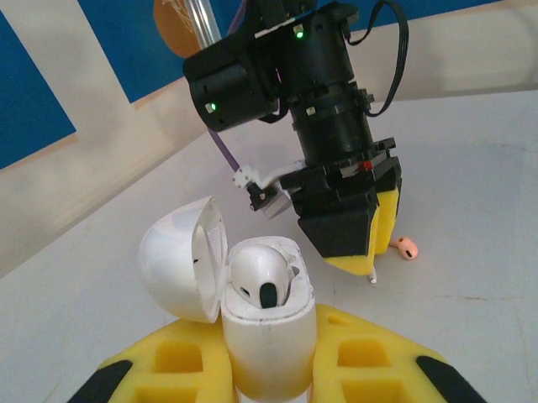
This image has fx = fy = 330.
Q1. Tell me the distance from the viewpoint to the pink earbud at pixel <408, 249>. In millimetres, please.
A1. approx. 296 mm

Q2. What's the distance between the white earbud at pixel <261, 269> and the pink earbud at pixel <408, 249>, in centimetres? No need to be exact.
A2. approx. 26 cm

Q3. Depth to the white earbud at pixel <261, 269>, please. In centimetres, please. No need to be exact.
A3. approx. 7 cm

